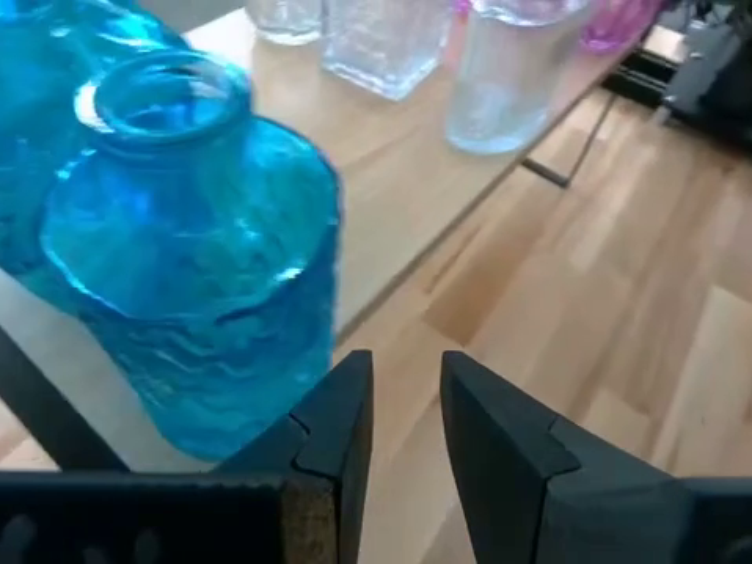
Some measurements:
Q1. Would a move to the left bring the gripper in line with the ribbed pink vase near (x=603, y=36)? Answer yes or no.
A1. No.

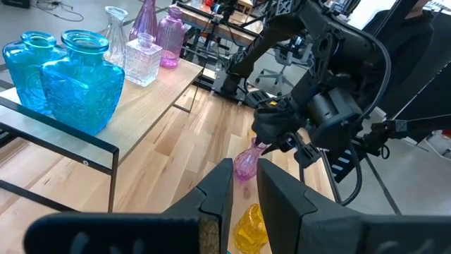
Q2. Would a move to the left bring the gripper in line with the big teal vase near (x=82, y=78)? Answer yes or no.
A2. Yes.

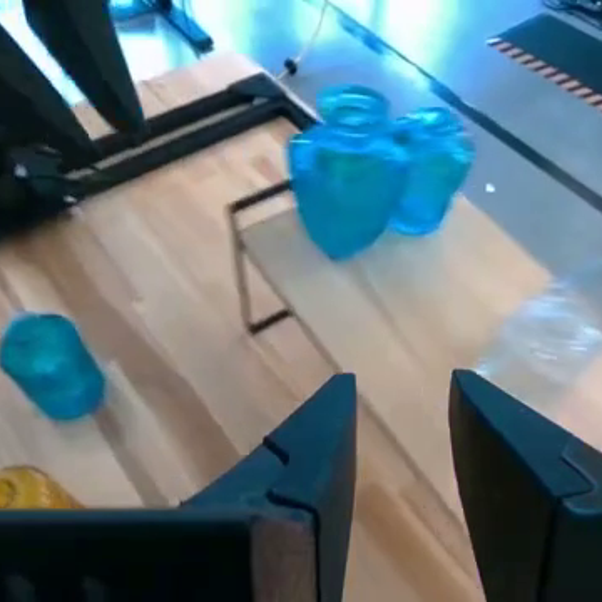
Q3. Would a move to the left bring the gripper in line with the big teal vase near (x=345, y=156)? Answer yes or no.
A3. Yes.

